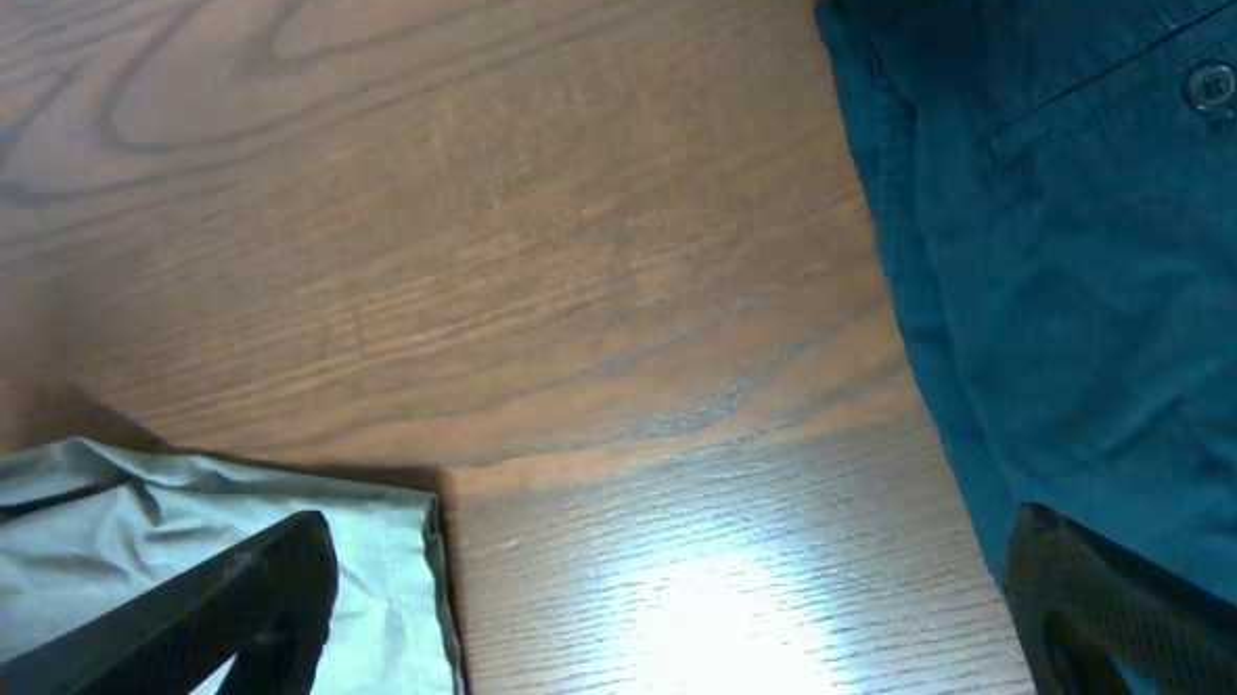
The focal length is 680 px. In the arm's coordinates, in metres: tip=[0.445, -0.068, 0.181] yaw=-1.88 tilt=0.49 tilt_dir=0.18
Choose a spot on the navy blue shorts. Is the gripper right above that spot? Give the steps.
Navy blue shorts: at (1091, 80)
Where the gripper would land: (779, 402)
Gap right in the image ~ 0.107 m
Gap up in the image ~ 0.117 m
Image right, in the arm's axes = (cos(yaw), sin(yaw)) = (cos(-1.88), sin(-1.88)) = (-0.304, -0.953)
Image up, in the arm's axes = (-sin(yaw), cos(yaw)) = (0.953, -0.304)
Move = gap right * image right + gap up * image up = 0.107 * (-0.304, -0.953) + 0.117 * (0.953, -0.304) = (0.079, -0.138) m
Target = tip + move = (0.445, -0.068) + (0.079, -0.138) = (0.524, -0.206) m
Length of the move = sqrt(0.079**2 + (-0.138)**2) = 0.159 m
Lined up (within 0.02 m)? 0.159 >= 0.02, so no
